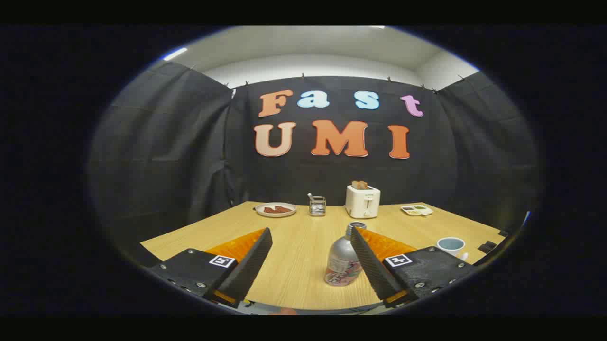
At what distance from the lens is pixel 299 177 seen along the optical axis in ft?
2.823

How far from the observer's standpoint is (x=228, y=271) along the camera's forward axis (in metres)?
0.063

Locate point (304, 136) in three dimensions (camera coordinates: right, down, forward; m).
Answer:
(-0.016, -0.260, 0.841)

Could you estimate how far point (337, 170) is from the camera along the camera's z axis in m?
0.825

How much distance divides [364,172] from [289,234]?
1.823ft

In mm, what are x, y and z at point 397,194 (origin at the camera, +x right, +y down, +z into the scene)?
(517, 116, 777)

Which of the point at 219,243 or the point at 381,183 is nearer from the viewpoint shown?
the point at 219,243

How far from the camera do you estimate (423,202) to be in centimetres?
74.7

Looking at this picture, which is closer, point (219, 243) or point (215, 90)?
point (219, 243)

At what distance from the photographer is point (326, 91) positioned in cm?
80.2

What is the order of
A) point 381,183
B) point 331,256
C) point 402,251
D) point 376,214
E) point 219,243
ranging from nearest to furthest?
point 402,251, point 331,256, point 219,243, point 376,214, point 381,183

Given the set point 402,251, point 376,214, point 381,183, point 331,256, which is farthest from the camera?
point 381,183

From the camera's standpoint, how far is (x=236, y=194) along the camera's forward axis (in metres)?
0.908

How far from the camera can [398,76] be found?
0.733 m

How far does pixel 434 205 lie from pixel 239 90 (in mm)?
1613

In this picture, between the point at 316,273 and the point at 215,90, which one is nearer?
the point at 316,273

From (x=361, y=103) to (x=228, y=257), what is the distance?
966mm

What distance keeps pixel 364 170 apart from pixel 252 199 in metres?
0.691

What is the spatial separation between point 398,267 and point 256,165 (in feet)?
3.013

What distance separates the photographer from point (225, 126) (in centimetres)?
89.9

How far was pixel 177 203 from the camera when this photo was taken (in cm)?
57.4

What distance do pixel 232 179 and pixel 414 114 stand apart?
1.247m

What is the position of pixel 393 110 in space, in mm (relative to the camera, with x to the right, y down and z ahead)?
(518, -459, 747)
